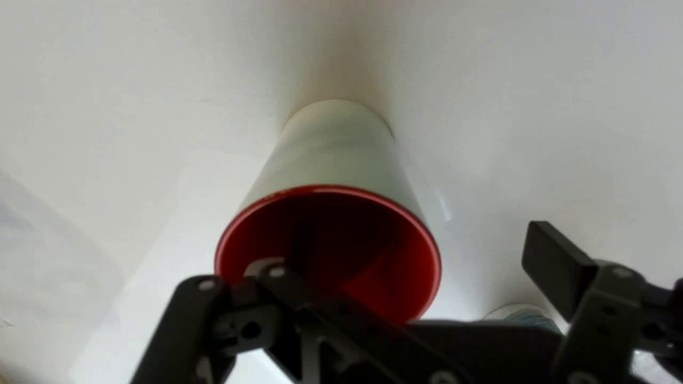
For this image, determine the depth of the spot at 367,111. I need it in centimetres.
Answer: 22.0 centimetres.
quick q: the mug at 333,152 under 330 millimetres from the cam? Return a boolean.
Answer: True
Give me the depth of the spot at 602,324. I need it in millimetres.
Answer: 87 millimetres.
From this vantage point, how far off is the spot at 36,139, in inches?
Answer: 9.4 inches.
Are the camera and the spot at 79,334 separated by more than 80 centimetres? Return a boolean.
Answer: False
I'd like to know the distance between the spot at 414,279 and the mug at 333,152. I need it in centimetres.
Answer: 6.2 centimetres.
